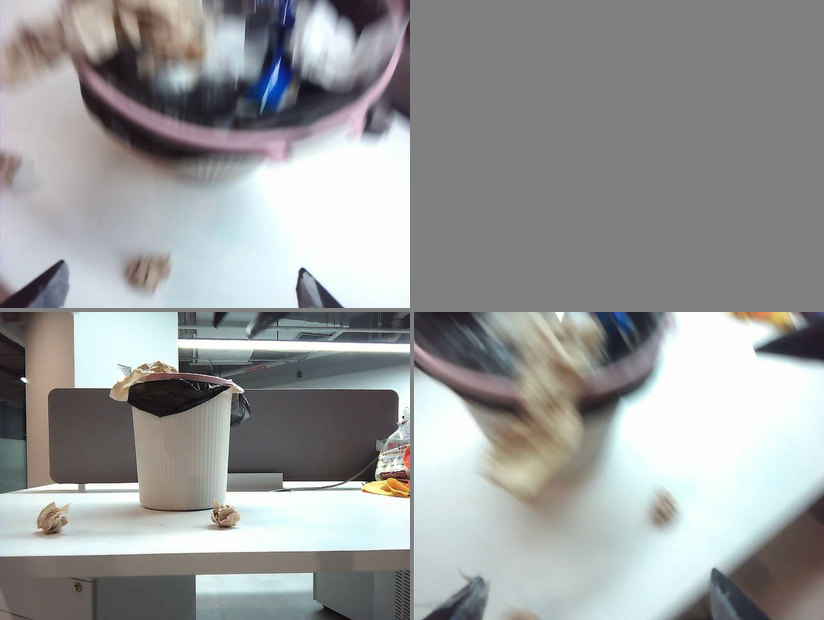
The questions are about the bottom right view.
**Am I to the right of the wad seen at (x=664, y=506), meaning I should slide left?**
nope

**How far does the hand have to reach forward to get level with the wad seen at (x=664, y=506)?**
The approach-axis offset between the TCP and the wad seen at (x=664, y=506) is 31.4 cm.

